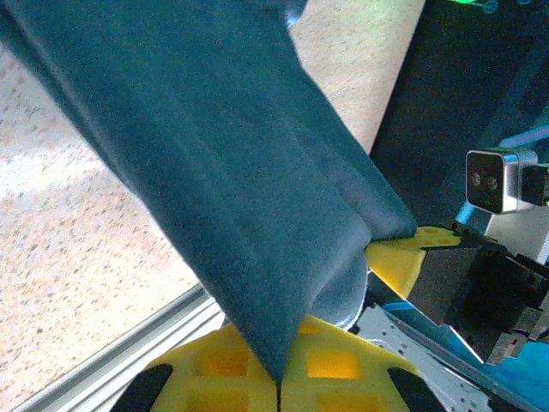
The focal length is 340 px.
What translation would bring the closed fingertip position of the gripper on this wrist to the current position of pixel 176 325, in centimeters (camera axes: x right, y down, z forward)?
(-11.3, 10.2, 28.5)

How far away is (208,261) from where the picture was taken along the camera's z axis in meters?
0.087

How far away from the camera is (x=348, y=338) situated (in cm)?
7.3

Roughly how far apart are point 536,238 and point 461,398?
30.8 centimetres

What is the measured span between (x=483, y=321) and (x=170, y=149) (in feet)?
0.718

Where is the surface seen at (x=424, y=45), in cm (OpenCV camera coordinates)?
(25.8, -27.7, 57.1)

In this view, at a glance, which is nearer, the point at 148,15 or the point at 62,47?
the point at 62,47

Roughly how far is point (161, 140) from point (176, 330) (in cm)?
32.8

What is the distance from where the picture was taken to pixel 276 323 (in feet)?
0.263

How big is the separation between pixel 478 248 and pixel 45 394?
340 mm

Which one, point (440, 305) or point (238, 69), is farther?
point (440, 305)

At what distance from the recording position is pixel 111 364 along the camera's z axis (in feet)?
1.032

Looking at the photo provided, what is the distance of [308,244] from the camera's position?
15.5cm

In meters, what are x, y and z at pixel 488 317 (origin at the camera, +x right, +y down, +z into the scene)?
(0.137, 0.071, 0.211)

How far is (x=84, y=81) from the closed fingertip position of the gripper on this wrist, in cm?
11.1

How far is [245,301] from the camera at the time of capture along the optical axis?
0.084 meters

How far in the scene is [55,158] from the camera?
18.5 cm

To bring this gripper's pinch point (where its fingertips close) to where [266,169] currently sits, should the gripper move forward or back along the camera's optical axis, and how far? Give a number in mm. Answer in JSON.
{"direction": "forward", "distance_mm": 70}

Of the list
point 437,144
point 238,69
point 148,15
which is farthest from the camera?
point 437,144

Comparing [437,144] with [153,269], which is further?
[437,144]

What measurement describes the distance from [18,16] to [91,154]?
0.083 meters

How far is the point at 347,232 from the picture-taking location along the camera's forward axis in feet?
0.641

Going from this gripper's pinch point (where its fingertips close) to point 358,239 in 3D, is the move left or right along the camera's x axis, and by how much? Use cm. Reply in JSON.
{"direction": "right", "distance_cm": 5.1}

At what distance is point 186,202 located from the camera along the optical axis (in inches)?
3.75

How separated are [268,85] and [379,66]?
36.1 centimetres

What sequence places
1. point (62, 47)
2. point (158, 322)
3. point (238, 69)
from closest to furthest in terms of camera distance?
1. point (62, 47)
2. point (238, 69)
3. point (158, 322)

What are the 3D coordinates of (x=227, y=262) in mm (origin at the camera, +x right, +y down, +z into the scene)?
(-12, 15, 88)
